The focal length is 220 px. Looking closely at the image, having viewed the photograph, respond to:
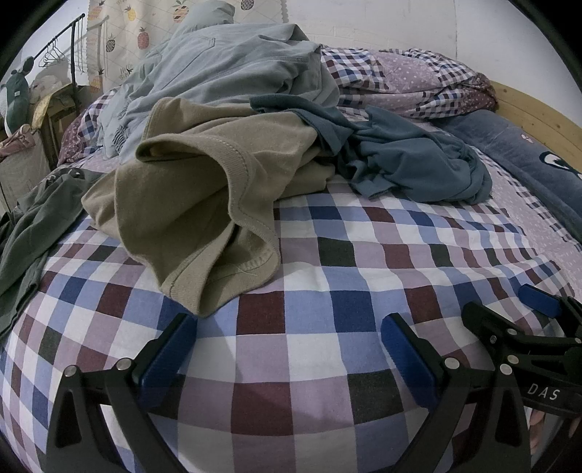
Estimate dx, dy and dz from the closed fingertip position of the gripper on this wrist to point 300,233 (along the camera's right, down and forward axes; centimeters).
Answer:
(1.1, -4.9, 3.3)

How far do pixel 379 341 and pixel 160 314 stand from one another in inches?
4.69

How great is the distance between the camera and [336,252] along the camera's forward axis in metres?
0.149

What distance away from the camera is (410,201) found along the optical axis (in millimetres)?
218

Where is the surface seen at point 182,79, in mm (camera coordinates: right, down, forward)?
(-171, -285, 257)

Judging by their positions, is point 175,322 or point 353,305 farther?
point 353,305

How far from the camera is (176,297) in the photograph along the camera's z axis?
0.366 feet

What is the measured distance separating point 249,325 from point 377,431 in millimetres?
78

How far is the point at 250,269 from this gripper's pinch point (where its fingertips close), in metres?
0.033

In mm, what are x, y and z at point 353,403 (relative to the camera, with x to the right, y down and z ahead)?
(28, 62, 74)

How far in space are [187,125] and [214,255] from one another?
138 mm

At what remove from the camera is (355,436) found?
63 mm

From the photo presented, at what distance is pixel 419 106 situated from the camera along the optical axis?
58.7 centimetres

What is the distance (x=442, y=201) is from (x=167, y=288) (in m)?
0.306

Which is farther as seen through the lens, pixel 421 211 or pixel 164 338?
pixel 421 211

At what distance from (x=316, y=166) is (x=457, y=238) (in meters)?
0.164

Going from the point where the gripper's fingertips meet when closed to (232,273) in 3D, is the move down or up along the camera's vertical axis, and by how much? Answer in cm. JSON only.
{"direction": "up", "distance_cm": 2.3}

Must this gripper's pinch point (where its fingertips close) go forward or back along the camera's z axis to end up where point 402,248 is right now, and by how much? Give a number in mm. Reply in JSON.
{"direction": "forward", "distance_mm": 26}

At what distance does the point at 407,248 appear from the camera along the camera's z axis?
157mm

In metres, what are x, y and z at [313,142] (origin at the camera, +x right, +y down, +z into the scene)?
(0.026, -0.105, 0.195)

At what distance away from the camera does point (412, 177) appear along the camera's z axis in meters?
0.210

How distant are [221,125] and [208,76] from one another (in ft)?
0.675

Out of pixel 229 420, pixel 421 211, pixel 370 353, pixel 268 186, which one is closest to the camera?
pixel 229 420

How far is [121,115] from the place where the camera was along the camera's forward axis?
0.343 metres

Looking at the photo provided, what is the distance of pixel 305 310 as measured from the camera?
11.0cm

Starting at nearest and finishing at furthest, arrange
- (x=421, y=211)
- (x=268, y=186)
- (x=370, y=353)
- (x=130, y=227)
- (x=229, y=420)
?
(x=229, y=420)
(x=370, y=353)
(x=130, y=227)
(x=268, y=186)
(x=421, y=211)

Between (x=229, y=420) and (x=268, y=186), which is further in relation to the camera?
(x=268, y=186)
